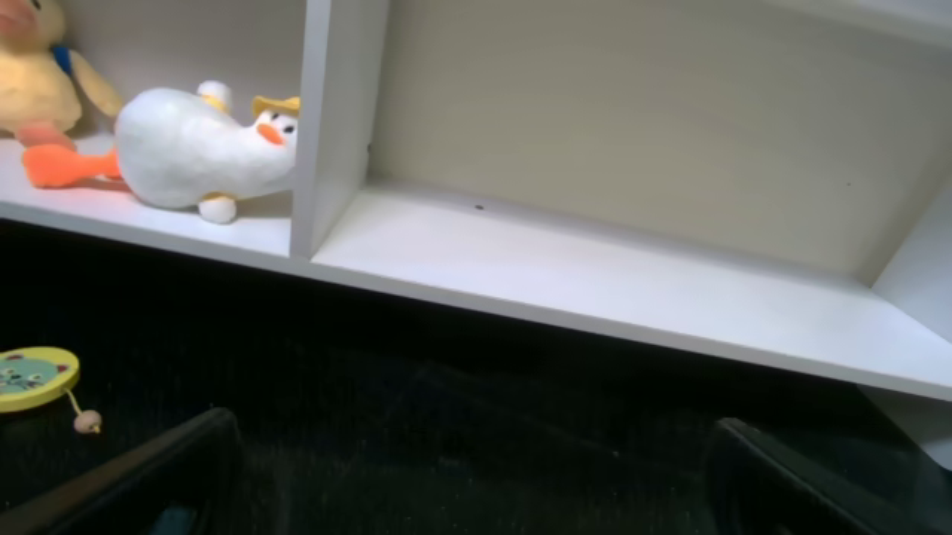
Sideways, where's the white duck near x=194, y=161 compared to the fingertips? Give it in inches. Left 7 in
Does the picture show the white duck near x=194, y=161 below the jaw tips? No
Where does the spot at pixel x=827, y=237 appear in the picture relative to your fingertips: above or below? Above
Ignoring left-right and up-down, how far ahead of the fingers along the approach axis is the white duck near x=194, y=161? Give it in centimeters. 21 cm
